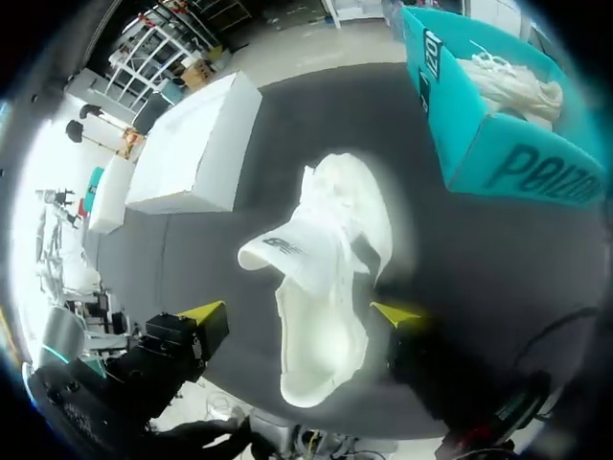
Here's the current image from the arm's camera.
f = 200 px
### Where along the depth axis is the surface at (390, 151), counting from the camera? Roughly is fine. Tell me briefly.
I'd say 26 centimeters.

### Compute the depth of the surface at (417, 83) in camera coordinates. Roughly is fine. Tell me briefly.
That's 23 centimeters.

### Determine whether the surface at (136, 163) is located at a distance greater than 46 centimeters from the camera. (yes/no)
yes

